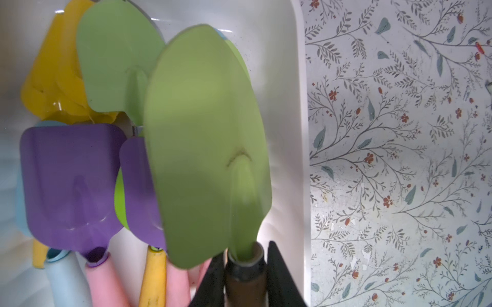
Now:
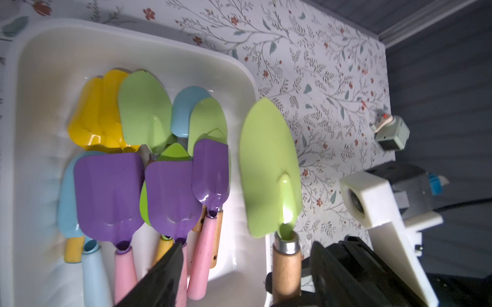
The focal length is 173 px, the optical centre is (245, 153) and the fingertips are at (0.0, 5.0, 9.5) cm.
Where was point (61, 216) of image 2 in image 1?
[18, 209]
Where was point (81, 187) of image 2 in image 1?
[28, 173]
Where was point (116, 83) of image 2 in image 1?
[77, 18]
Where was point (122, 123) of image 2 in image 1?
[83, 80]
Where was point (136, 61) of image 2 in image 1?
out of view
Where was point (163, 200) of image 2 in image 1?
[146, 195]
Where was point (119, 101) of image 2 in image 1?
[78, 46]
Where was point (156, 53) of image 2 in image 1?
out of view
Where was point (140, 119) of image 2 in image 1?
[112, 74]
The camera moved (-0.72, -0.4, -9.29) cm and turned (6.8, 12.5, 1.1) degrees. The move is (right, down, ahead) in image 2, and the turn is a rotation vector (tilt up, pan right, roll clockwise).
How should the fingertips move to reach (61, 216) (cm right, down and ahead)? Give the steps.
In image 1: (18, 209)
Lens distortion: small
Without the rotation = (18, 209) rotated by (-6.8, -12.5, -1.1) degrees = (-152, 273)
Parallax in x = -152 - 61 = -213 px
Pixels from centre = -152 - 245 = -397 px
Depth = (focal length * move right - pixels from centre * move ahead) / parallax = (173 * (-0.72) - (-397) * (-9.29)) / (-213) = (-124.56 - 3688.13) / (-213) = -3812.69 / (-213) = 17.9 cm
Right of the camera ~ -19.1 cm
Down from the camera ~ 6.1 cm
From the fingertips = (right, down, depth) - fingertips = (-19.1, 6.1, 17.9) - (0.0, 5.0, 9.5) = (-19.1, 1.1, 8.4) cm
Between the fingers? no
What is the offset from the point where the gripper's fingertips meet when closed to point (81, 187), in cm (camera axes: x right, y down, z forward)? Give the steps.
In image 1: (28, 173)
Lens distortion: small
Without the rotation = (28, 173) rotated by (-6.8, -12.5, -1.1) degrees = (-118, 214)
Parallax in x = -118 - 81 = -199 px
Pixels from centre = -118 - 245 = -363 px
Depth = (focal length * move right - pixels from centre * move ahead) / parallax = (173 * (-0.72) - (-363) * (-9.29)) / (-199) = (-124.56 - 3372.27) / (-199) = -3496.83 / (-199) = 17.6 cm
Right of the camera ~ -16.8 cm
Down from the camera ~ 3.3 cm
From the fingertips = (right, down, depth) - fingertips = (-16.8, 3.3, 17.6) - (0.0, 5.0, 9.5) = (-16.8, -1.7, 8.1) cm
Between the fingers? no
